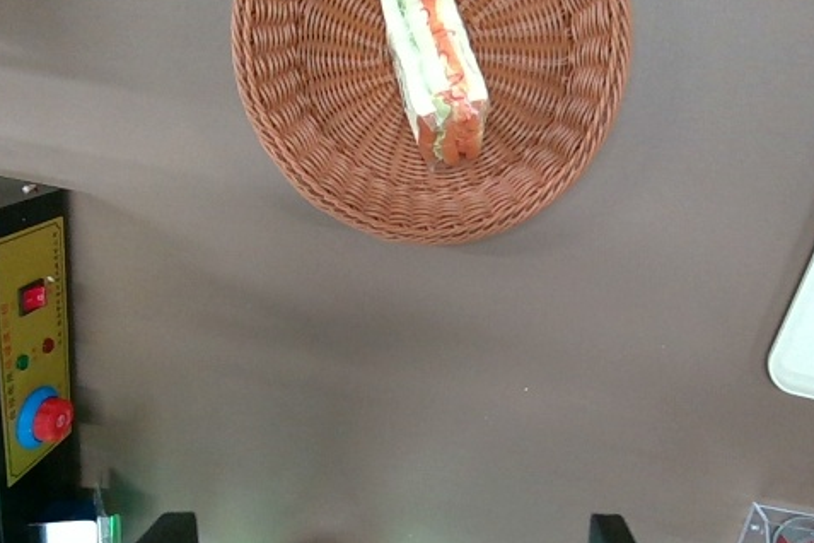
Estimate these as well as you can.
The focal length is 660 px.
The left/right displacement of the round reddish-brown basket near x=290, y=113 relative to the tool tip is 11.2 cm left.
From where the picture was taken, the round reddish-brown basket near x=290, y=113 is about 53.0 cm away.
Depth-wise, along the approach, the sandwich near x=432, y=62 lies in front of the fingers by 30.2 cm.
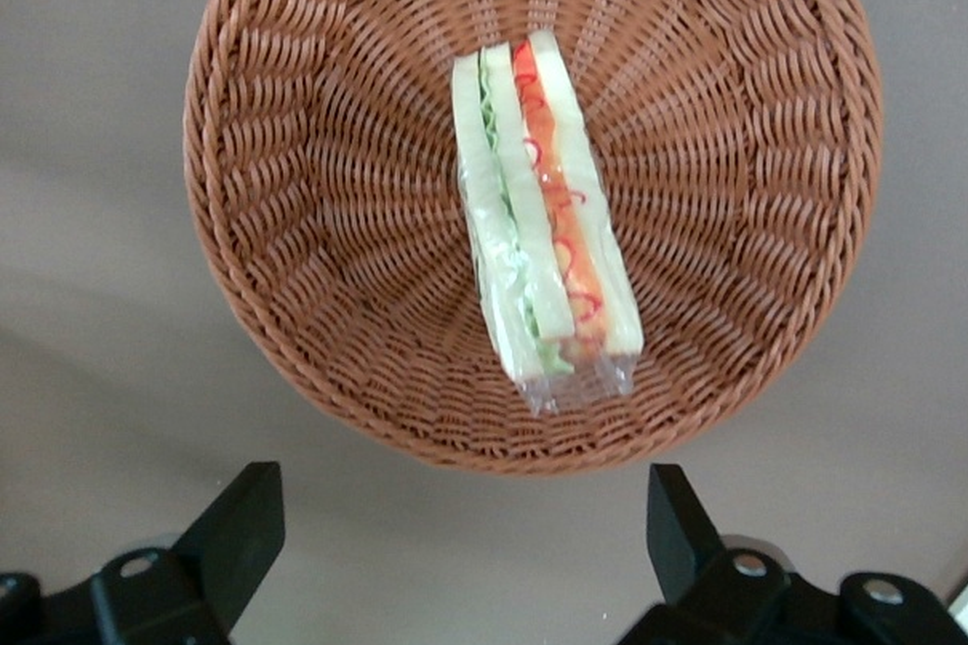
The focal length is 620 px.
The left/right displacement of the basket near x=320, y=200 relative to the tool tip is 8.7 cm left.
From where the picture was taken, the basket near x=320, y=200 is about 31.6 cm away.
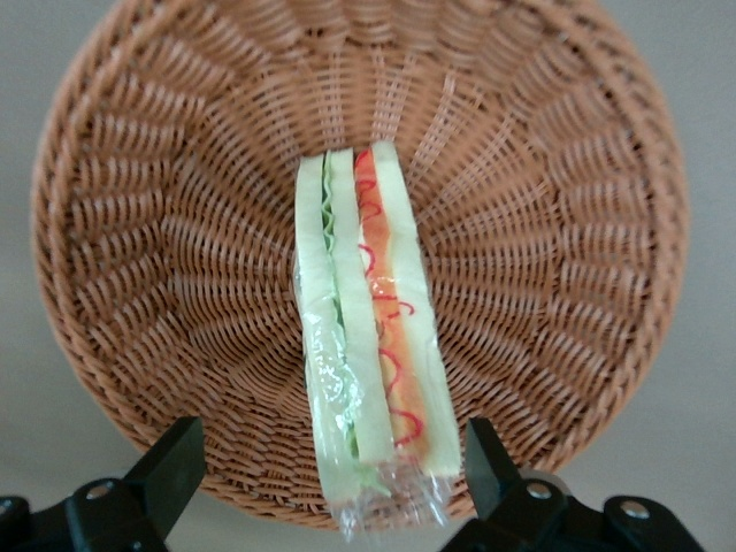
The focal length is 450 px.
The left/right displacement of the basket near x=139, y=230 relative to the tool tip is 10.8 cm left.
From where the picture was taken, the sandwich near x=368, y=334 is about 16.3 cm away.
